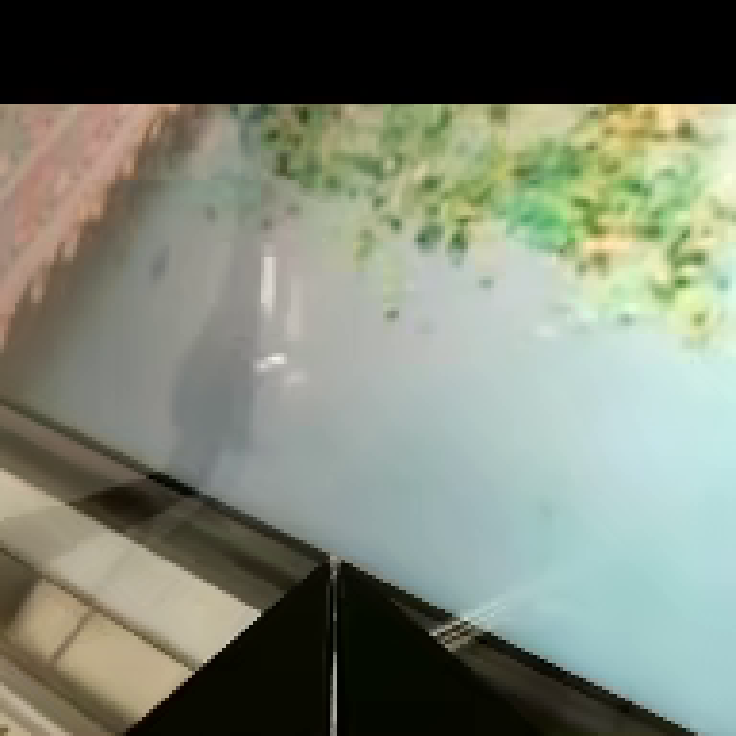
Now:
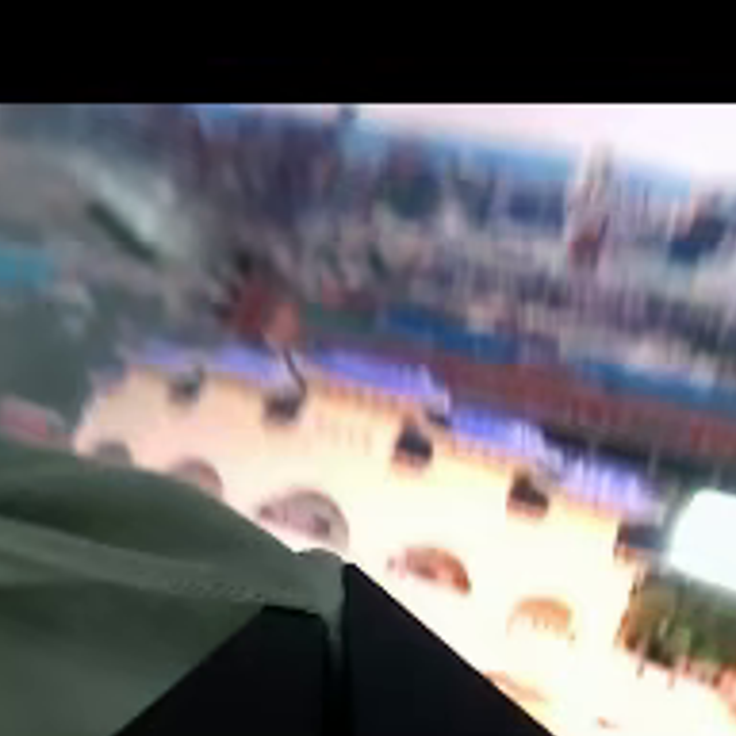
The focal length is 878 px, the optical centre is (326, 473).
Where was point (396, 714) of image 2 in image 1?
on the gripper
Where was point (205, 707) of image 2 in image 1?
on the gripper
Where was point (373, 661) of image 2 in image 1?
on the gripper
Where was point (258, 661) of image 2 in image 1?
on the gripper
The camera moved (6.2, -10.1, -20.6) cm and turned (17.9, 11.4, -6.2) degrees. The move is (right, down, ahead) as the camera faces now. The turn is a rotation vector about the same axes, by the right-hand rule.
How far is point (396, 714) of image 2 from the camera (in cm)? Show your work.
Same point in image 1: it moves with the camera, so can't triangulate
Depth ≈ 13.1 cm
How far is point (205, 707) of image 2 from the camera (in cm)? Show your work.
Same point in image 1: it moves with the camera, so can't triangulate
Depth ≈ 12.9 cm
